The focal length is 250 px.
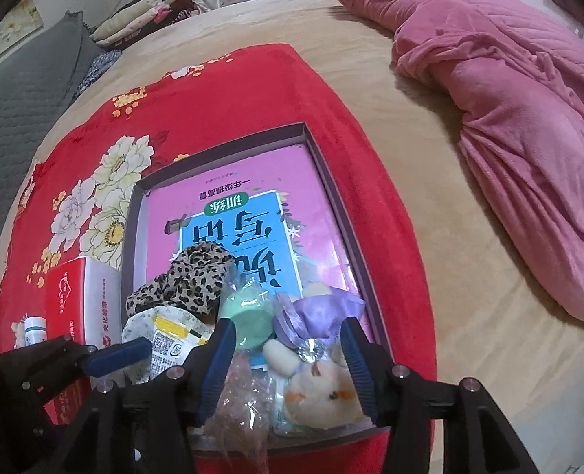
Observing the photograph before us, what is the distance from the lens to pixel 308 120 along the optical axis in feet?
1.005

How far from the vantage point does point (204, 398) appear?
6.6 cm

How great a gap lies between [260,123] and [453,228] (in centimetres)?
27.7

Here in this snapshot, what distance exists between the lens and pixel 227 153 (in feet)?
0.910

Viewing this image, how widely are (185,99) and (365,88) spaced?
1.058 ft

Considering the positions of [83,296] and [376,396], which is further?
[83,296]

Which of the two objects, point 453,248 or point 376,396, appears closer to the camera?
point 376,396

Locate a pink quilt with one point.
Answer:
(537,158)

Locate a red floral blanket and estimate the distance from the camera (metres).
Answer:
(231, 97), 0.367 metres

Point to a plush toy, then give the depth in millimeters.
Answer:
[321,389], 122 millimeters

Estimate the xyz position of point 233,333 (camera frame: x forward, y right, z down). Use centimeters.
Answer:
(11.3, -2.9, 4.7)

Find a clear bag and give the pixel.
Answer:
(244, 402)

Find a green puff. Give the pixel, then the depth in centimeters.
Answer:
[250,320], 15.8 centimeters

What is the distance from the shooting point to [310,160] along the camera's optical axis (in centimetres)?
26.9

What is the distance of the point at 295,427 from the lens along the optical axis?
0.444 ft

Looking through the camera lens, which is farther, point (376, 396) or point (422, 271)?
point (422, 271)

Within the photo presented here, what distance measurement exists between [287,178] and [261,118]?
13.0 centimetres

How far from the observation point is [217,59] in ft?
1.496

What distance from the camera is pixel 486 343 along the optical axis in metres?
0.166

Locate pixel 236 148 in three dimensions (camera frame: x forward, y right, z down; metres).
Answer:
(0.276, -0.065, -0.105)

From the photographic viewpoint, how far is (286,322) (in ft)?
0.490

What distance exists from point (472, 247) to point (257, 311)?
0.718 feet
